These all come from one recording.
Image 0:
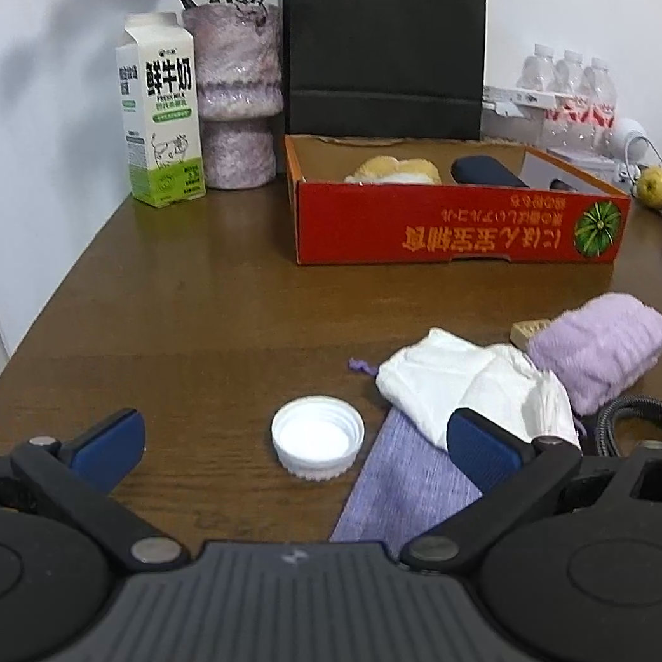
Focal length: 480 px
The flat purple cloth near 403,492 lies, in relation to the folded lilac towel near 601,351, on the left side of it in the image.
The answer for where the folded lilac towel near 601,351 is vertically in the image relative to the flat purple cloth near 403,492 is up.
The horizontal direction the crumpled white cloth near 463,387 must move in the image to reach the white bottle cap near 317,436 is left.
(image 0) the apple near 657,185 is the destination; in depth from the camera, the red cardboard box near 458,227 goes farther
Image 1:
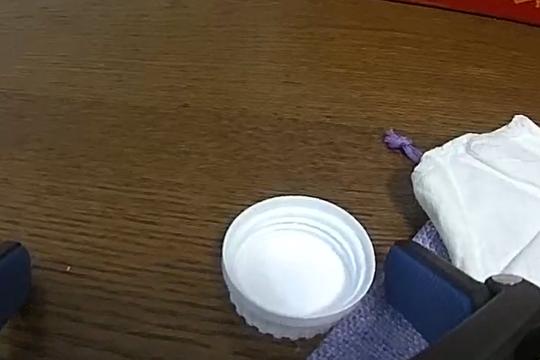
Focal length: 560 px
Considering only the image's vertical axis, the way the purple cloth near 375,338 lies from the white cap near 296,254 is down.
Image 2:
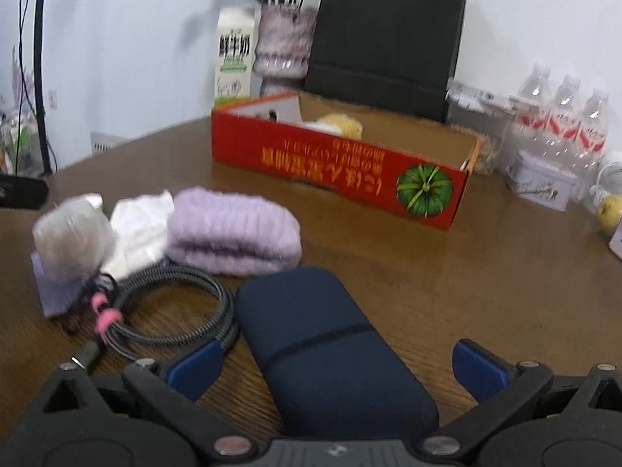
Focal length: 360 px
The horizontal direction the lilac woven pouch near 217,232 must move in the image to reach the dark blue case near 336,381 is right.
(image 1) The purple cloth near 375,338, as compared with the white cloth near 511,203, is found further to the left in the image.
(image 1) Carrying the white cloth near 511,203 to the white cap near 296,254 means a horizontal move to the left in the frame.
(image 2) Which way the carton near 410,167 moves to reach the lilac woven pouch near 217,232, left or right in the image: left.
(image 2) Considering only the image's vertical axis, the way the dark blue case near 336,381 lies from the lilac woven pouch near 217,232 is down.
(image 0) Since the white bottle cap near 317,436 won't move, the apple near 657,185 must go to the left in the image to meet it.
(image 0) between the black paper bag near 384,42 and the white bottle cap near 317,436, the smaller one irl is the white bottle cap.
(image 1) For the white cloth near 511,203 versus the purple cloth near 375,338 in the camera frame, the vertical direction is up.
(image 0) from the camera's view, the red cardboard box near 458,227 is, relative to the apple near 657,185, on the left.
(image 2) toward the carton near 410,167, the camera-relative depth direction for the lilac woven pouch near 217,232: farther
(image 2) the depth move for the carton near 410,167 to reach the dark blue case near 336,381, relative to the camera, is closer
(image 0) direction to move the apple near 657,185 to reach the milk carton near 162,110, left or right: left
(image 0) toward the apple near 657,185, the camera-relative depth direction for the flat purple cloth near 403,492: farther
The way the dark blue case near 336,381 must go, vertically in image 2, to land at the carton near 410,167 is up.
